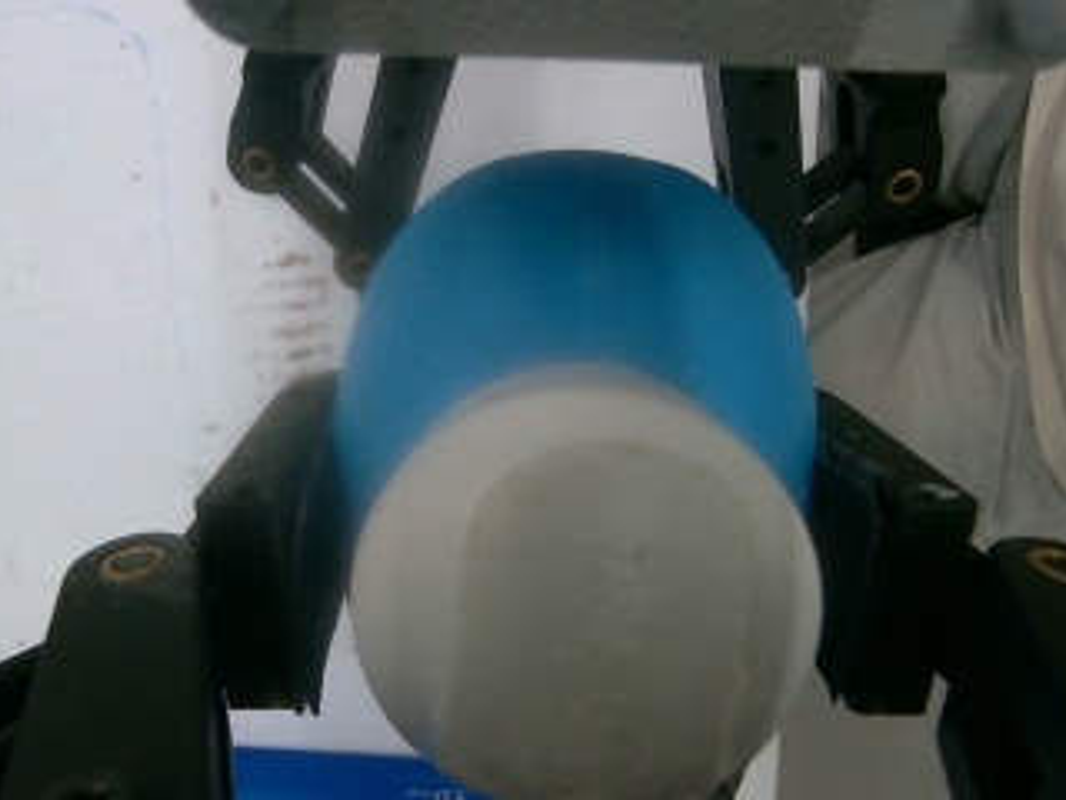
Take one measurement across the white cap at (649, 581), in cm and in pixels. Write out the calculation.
Actual size ≈ 4.1 cm
Endpoints: (354, 581), (817, 581)
Size in pixels = 817 − 354 = 463 px
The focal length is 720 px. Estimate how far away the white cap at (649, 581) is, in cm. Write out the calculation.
Distance from the camera = focal length × actual size / size in pixels = 720 × 4.1 / 463 = 6.4 cm
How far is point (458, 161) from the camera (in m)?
0.328
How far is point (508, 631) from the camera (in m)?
0.062
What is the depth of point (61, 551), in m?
0.383
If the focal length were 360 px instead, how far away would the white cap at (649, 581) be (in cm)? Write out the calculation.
Distance from the camera = focal length × actual size / size in pixels = 360 × 4.1 / 463 = 3.2 cm
